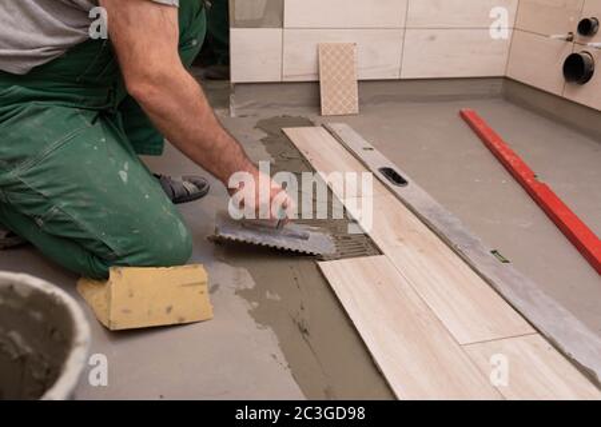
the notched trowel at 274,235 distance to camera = 201 cm.
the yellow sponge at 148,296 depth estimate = 176 cm.
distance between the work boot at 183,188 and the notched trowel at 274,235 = 37 cm.
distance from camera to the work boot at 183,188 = 227 cm.
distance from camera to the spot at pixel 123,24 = 170 cm.
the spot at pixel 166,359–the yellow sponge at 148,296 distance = 14 cm.
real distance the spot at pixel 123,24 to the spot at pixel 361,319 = 75 cm.
